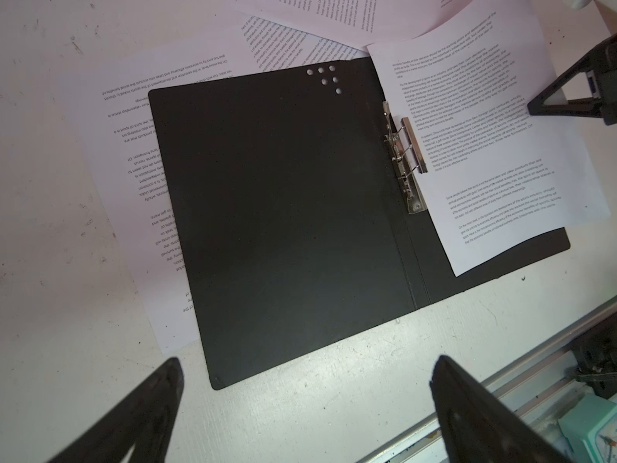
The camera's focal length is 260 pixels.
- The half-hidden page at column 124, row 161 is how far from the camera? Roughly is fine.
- 271 mm
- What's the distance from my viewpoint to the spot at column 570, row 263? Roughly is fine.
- 360 mm
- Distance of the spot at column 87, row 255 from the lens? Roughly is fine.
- 251 mm
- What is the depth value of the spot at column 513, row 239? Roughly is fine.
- 349 mm
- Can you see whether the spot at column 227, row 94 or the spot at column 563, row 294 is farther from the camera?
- the spot at column 563, row 294
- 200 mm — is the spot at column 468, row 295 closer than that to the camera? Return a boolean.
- false
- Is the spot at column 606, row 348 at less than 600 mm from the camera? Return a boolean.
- true
